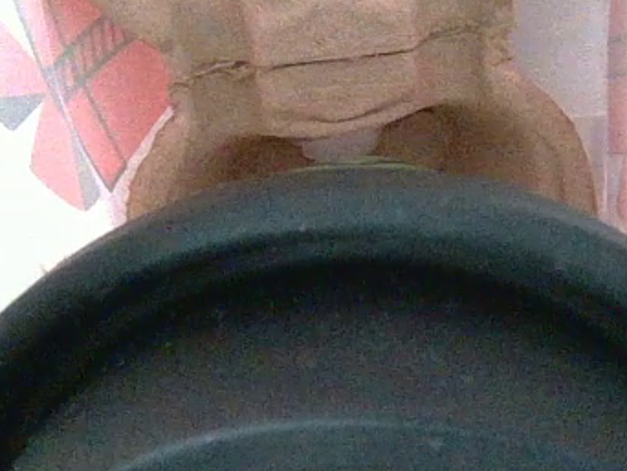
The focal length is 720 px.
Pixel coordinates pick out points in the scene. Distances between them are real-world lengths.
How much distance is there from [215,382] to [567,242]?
0.03 meters

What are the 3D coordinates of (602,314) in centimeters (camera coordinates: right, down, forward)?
(2.7, 0.7, 6.5)

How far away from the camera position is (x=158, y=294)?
0.216 feet

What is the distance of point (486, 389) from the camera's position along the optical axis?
0.05 meters

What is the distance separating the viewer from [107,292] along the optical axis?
6.5 centimetres

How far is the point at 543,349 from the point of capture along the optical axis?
61mm

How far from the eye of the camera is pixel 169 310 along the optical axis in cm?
6.7

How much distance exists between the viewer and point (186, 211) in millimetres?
64

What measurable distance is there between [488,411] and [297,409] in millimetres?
14

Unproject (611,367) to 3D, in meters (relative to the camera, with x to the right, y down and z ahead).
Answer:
(0.027, 0.012, 0.064)

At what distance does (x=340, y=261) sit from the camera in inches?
2.50

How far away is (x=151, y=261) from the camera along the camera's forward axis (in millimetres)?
63

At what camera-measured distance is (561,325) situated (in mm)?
65

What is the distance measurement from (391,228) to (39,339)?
34 mm

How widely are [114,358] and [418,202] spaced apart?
3.2cm

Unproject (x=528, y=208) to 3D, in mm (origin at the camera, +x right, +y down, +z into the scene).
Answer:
(19, -2, 62)

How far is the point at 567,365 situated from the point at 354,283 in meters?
0.02
